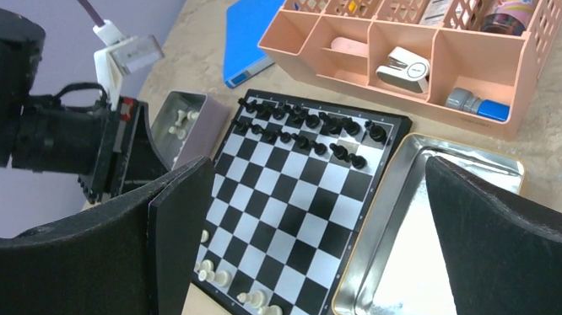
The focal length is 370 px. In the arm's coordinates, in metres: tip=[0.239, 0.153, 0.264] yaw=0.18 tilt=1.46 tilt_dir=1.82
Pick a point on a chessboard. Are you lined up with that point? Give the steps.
Chessboard: at (306, 149)
Where the gripper would land if it went straight down: (462, 265)
Error right in the picture ≈ -0.160 m
Error up in the picture ≈ 0.155 m
Picture right, in the arm's axes = (cos(yaw), sin(yaw)) = (cos(0.18), sin(0.18)) = (0.984, 0.179)
Picture up, in the arm's axes = (-sin(yaw), cos(yaw)) = (-0.179, 0.984)
Move = error right · picture right + error up · picture up = -0.160 · (0.984, 0.179) + 0.155 · (-0.179, 0.984) = (-0.185, 0.124) m
New position = tip + move = (0.239, 0.153) + (-0.185, 0.124) = (0.054, 0.277) m
Length of the move = √((-0.185)² + 0.124²) = 0.223 m
Lined up (within 0.02 m)? 0.223 ≥ 0.02, so no
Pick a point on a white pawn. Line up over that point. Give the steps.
White pawn: at (254, 297)
Where the gripper would land if it went straight down: (462, 265)
Error right in the picture ≈ -0.227 m
Error up in the picture ≈ -0.016 m
Picture right, in the arm's axes = (cos(yaw), sin(yaw)) = (cos(0.18), sin(0.18)) = (0.984, 0.179)
Picture up, in the arm's axes = (-sin(yaw), cos(yaw)) = (-0.179, 0.984)
Move = error right · picture right + error up · picture up = -0.227 · (0.984, 0.179) + (-0.016) · (-0.179, 0.984) = (-0.221, -0.056) m
New position = tip + move = (0.239, 0.153) + (-0.221, -0.056) = (0.018, 0.097) m
Length of the move = √((-0.221)² + (-0.056)²) = 0.228 m
Lined up before the move (within 0.02 m)? 0.228 ≥ 0.02, so no
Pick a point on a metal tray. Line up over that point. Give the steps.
Metal tray: at (393, 289)
Where the gripper would land if it went straight down: (462, 265)
Error right in the picture ≈ -0.068 m
Error up in the picture ≈ -0.015 m
Picture right, in the arm's axes = (cos(yaw), sin(yaw)) = (cos(0.18), sin(0.18)) = (0.984, 0.179)
Picture up, in the arm's axes = (-sin(yaw), cos(yaw)) = (-0.179, 0.984)
Move = error right · picture right + error up · picture up = -0.068 · (0.984, 0.179) + (-0.015) · (-0.179, 0.984) = (-0.064, -0.027) m
New position = tip + move = (0.239, 0.153) + (-0.064, -0.027) = (0.175, 0.126) m
Length of the move = √((-0.064)² + (-0.027)²) = 0.069 m
Lined up before the move (within 0.02 m)? 0.069 ≥ 0.02, so no
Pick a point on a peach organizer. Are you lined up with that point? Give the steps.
Peach organizer: at (356, 0)
Where the gripper would land if it went straight down: (462, 265)
Error right in the picture ≈ -0.070 m
Error up in the picture ≈ 0.369 m
Picture right, in the arm's axes = (cos(yaw), sin(yaw)) = (cos(0.18), sin(0.18)) = (0.984, 0.179)
Picture up, in the arm's axes = (-sin(yaw), cos(yaw)) = (-0.179, 0.984)
Move = error right · picture right + error up · picture up = -0.070 · (0.984, 0.179) + 0.369 · (-0.179, 0.984) = (-0.135, 0.351) m
New position = tip + move = (0.239, 0.153) + (-0.135, 0.351) = (0.104, 0.504) m
Length of the move = √((-0.135)² + 0.351²) = 0.376 m
Lined up (within 0.02 m)? 0.376 ≥ 0.02, so no
